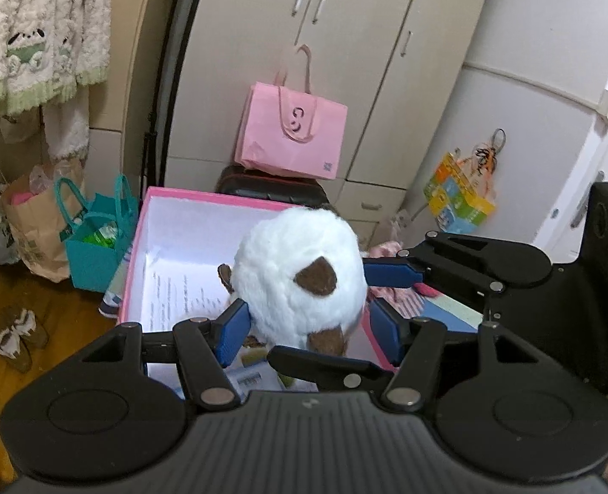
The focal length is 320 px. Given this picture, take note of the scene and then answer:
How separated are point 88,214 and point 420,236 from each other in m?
1.28

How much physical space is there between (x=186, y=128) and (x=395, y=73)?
0.76m

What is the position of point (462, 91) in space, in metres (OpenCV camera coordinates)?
(0.664, -0.643, 1.095)

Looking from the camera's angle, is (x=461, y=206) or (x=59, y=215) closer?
(x=59, y=215)

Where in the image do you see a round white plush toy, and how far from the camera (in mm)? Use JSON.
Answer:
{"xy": [296, 274], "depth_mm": 141}

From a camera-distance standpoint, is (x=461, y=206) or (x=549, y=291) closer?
(x=549, y=291)

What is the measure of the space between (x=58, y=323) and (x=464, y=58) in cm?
186.0

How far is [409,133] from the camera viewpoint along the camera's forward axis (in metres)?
1.19

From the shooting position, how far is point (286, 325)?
0.14 meters

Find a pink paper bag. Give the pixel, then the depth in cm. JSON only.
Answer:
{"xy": [292, 138], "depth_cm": 93.1}

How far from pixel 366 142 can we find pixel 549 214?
718 millimetres

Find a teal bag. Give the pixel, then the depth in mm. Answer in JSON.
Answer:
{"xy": [92, 244], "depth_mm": 744}

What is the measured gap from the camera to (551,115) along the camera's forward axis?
702 millimetres

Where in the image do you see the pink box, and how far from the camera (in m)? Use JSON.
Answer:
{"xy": [185, 193], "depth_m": 0.340}

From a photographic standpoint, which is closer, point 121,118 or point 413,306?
point 413,306

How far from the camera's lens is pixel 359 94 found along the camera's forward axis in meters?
1.02

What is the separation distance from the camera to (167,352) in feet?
0.30

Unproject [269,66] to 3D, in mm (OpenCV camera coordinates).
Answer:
(-110, -562, 874)

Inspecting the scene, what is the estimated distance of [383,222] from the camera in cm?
142.8

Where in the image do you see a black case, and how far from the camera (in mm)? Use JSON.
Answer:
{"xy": [271, 189], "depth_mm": 948}

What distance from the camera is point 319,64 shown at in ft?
3.00

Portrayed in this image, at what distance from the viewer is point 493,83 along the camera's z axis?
0.94m
